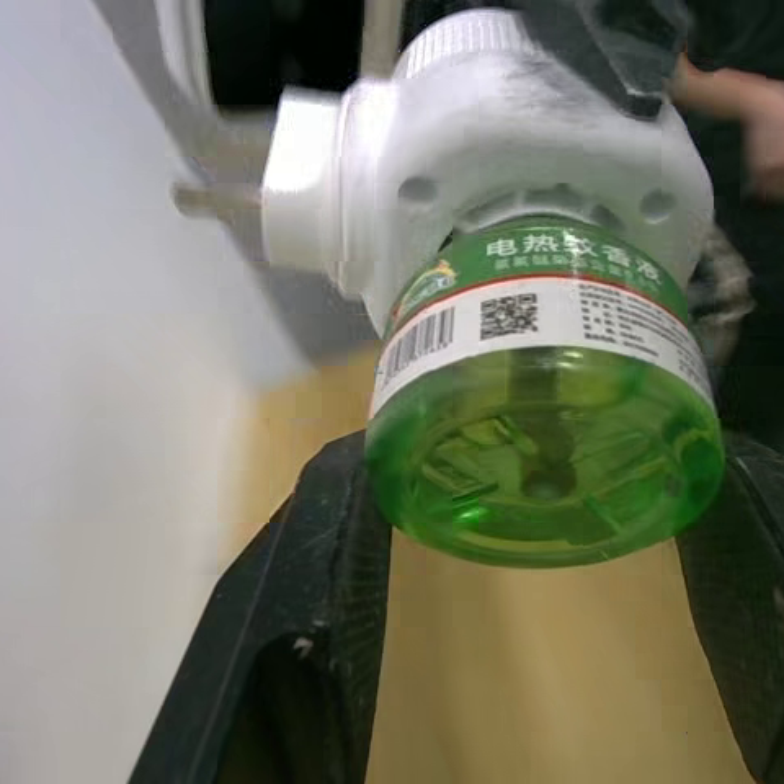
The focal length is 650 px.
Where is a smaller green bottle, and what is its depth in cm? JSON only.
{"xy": [541, 433], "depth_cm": 6.7}
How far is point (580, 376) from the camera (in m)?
0.063
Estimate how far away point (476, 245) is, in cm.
8.4
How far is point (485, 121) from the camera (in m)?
0.081
